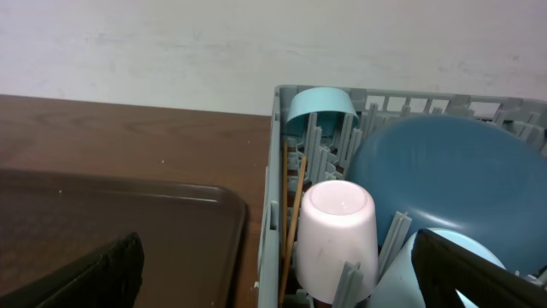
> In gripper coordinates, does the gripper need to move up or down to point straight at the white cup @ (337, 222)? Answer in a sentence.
To aim directly at the white cup @ (337, 222), the end effector must shift, in its own frame, down.
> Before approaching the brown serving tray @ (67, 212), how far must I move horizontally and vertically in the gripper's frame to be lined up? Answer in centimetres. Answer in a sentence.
In the gripper frame, pointing the fingers straight at the brown serving tray @ (67, 212) calls for a shift of 24.9 centimetres left and 13.3 centimetres down.
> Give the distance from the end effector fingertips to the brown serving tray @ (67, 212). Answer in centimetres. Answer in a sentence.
Measured from the fingertips, the brown serving tray @ (67, 212) is 34.6 centimetres away.
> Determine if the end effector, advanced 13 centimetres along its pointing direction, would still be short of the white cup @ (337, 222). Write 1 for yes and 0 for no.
0
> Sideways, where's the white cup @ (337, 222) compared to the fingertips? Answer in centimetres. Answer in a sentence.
The horizontal offset in the image from the tool tip to the white cup @ (337, 222) is 4.7 centimetres right.
